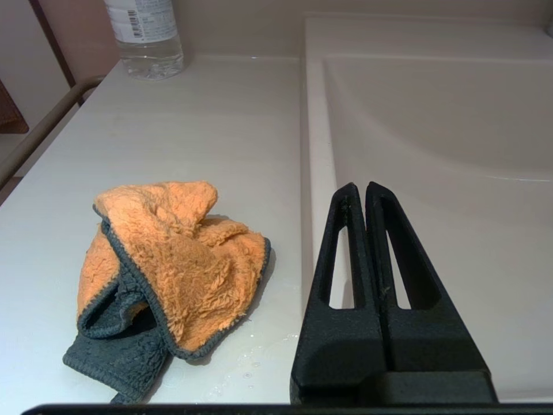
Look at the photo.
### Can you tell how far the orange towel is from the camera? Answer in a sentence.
The camera is 6.9 inches from the orange towel.

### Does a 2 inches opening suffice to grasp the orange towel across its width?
Nope

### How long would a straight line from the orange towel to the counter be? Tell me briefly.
Roughly 8.9 inches in a straight line.

